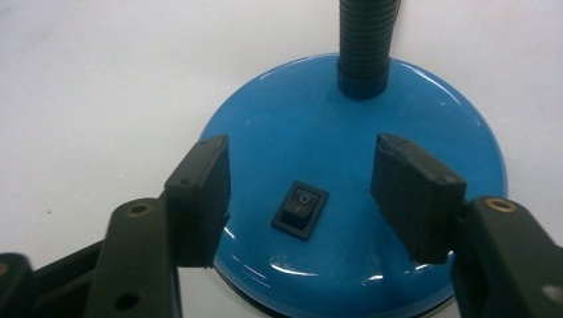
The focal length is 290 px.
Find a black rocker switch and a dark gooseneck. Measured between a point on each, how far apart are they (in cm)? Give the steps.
Black rocker switch: at (300, 210), depth ≈ 10.9 cm
Dark gooseneck: at (364, 45), depth ≈ 12.0 cm
Gap across the image ≈ 7.2 cm
Depth gap = 12.0 - 10.9 = 1.1 cm
Total distance = √(gap across the image² + depth gap²) = √(7.2² + 1.1²) = 7.3 cm
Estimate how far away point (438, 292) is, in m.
0.098
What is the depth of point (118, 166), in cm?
17.3
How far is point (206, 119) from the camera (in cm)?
18.4
